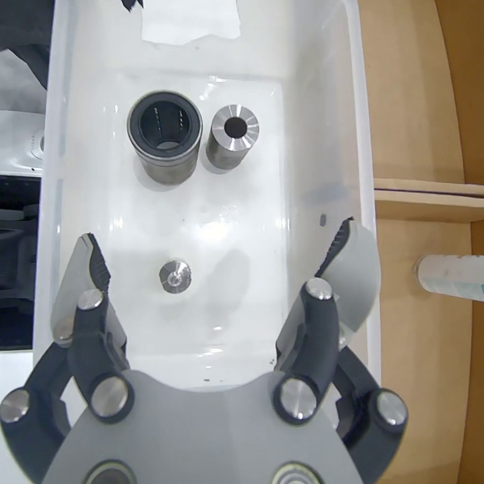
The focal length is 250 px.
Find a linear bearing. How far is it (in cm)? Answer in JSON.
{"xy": [164, 137], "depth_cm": 22.7}
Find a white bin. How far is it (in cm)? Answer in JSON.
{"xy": [361, 115], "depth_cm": 15.8}
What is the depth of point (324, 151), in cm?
19.4
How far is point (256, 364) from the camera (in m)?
0.235
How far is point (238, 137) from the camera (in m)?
0.205
